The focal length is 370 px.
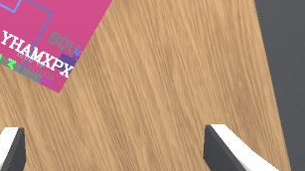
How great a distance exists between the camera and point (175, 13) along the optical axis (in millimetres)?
420

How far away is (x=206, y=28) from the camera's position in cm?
43.3

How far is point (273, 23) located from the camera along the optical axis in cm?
123.6

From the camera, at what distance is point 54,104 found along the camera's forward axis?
1.388 feet

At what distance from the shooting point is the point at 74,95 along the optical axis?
16.72 inches

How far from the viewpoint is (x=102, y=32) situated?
1.341 feet

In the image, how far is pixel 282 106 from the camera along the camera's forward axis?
4.385 feet

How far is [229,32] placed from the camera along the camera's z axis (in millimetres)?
440

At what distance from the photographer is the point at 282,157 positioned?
507 mm

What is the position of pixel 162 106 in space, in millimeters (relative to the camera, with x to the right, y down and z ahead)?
(11, 24, 451)
